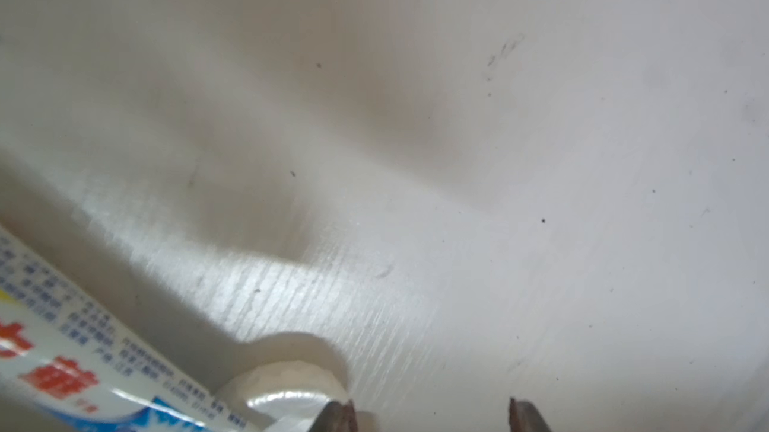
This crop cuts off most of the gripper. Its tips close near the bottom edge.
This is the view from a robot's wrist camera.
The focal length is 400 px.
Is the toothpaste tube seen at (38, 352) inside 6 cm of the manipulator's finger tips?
no
